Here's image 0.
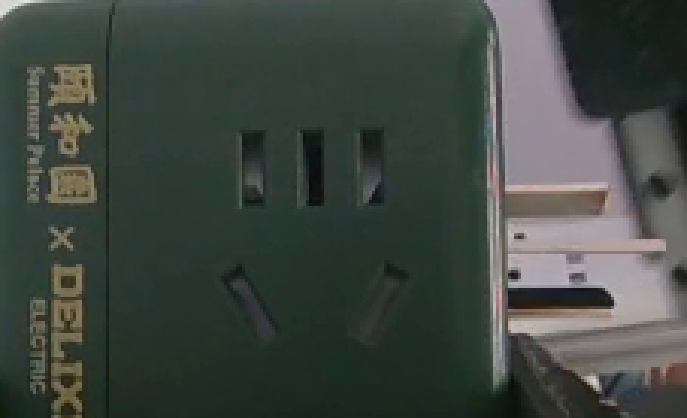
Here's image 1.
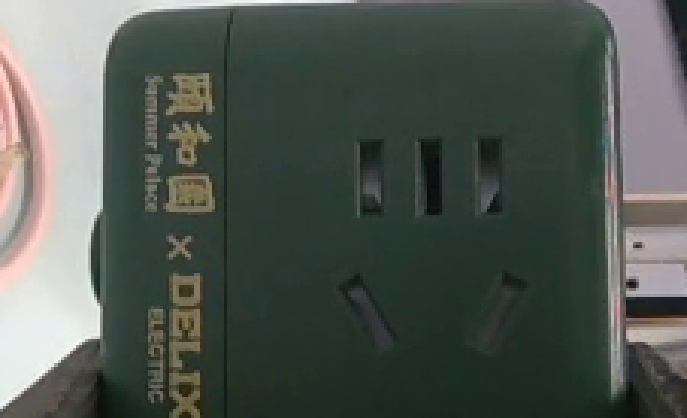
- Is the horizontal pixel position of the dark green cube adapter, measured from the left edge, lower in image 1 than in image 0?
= no
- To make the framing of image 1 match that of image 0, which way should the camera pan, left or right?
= right
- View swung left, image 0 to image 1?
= yes
